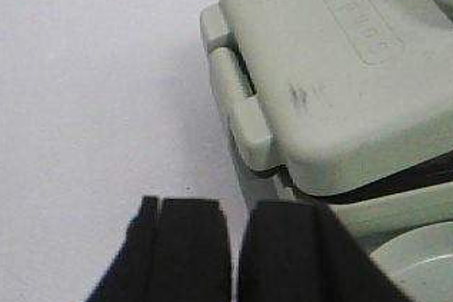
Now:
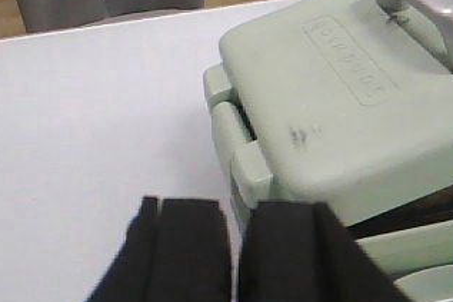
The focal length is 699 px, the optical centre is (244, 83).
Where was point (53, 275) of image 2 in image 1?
[53, 223]
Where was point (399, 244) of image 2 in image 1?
[398, 205]
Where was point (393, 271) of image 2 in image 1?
[391, 231]
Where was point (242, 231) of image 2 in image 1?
[240, 179]
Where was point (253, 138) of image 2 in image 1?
[253, 91]
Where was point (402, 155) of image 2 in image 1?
[405, 122]
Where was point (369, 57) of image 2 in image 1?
[372, 7]
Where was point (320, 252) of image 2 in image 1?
on the gripper
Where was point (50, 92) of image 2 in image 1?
[42, 19]
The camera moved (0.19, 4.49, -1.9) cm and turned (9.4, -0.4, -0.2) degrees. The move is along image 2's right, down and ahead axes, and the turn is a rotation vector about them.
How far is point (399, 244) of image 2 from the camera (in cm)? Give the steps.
In image 1: (398, 205)
Lens distortion: small
Corrected for the turn = (398, 205) rotated by (-9.4, 0.4, 0.2) degrees = (409, 329)
Disparity in y = 329 - 244 = 85 px
Pixels from centre = 329 - 83 = 246 px
Depth = (focal length * move down - pixels from centre * move ahead) / disparity = (699 * 4.49 - 246 * (-1.9)) / 85 = (3138.51 - (-467.4)) / 85 = 3605.91 / 85 = 42.4 cm
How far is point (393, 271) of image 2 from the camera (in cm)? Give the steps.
In image 1: (391, 231)
Lens distortion: small
Corrected for the turn = (391, 231) rotated by (-9.4, 0.4, 0.2) degrees = (403, 357)
Disparity in y = 357 - 271 = 86 px
Pixels from centre = 357 - 83 = 274 px
Depth = (focal length * move down - pixels from centre * move ahead) / disparity = (699 * 4.49 - 274 * (-1.9)) / 86 = (3138.51 - (-520.6)) / 86 = 3659.11 / 86 = 42.5 cm
